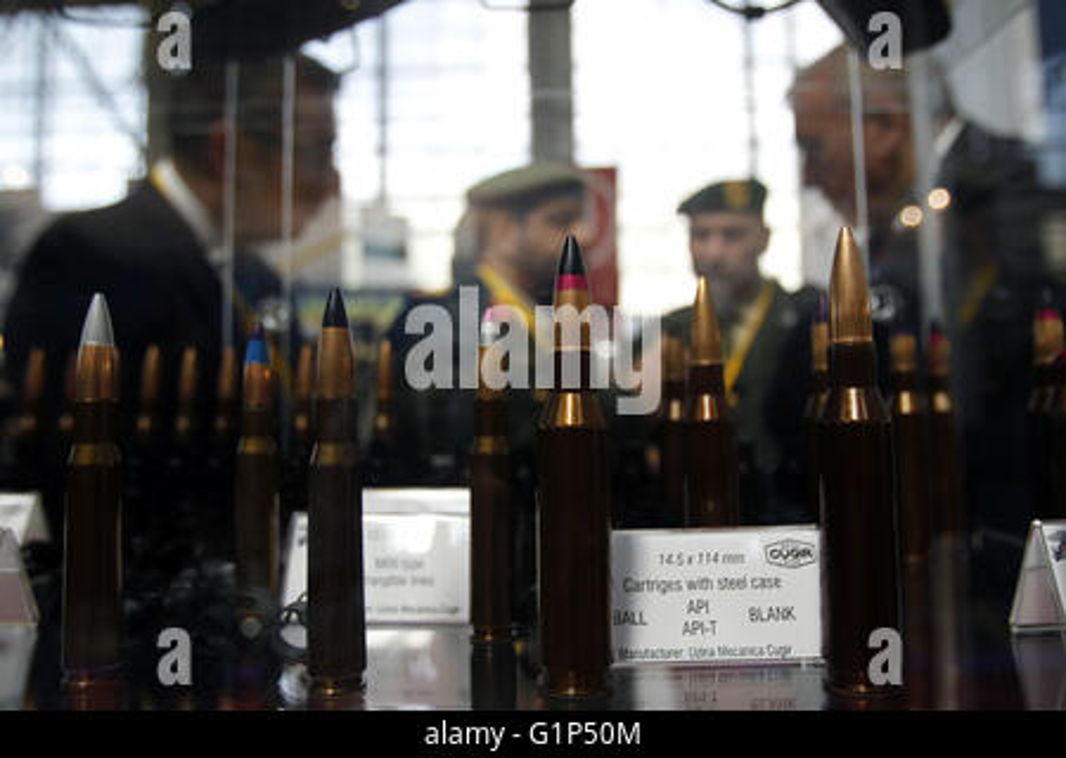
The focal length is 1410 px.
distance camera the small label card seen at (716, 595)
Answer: 49.0 cm
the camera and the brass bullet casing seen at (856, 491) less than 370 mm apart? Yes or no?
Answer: no
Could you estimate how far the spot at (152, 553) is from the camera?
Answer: 61.7 cm
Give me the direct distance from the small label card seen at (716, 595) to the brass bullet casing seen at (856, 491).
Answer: 6.1 cm
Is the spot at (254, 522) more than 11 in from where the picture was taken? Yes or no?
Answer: yes
